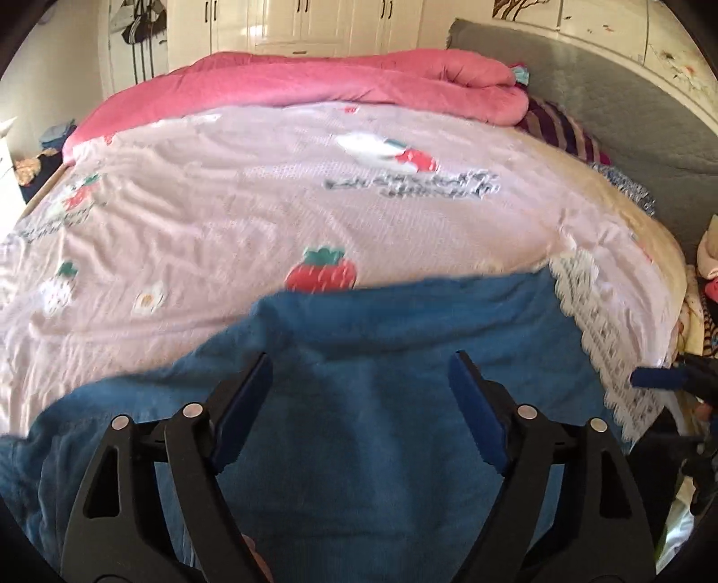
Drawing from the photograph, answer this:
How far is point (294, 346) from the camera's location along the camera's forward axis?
0.496 feet

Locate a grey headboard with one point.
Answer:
(605, 117)

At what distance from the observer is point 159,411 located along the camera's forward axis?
11.0 centimetres

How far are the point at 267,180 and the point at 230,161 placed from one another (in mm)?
89

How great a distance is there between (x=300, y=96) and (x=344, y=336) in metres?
0.598

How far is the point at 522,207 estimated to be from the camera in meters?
0.319

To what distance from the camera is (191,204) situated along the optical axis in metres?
0.264

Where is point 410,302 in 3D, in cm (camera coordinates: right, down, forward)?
(3.4, 1.0, 18.1)

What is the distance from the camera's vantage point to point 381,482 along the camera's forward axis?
115 mm

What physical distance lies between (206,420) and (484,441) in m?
0.086

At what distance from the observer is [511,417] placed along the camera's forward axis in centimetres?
6.8

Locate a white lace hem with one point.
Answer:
[601,340]

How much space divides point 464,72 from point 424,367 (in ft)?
3.700

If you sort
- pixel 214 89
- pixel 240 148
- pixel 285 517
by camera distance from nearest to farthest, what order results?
pixel 285 517 < pixel 240 148 < pixel 214 89

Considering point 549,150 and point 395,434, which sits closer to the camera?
point 395,434

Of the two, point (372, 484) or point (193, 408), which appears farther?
point (372, 484)

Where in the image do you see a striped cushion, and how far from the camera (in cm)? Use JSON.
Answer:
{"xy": [560, 130], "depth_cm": 72.7}

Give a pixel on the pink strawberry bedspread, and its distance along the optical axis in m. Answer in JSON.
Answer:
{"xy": [269, 215], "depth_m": 0.261}

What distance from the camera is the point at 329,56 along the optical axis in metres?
1.878

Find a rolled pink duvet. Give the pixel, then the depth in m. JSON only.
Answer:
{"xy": [313, 80], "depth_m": 0.509}

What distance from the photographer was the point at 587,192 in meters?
0.414

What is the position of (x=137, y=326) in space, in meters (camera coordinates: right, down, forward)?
(-0.173, 0.031, 0.165)
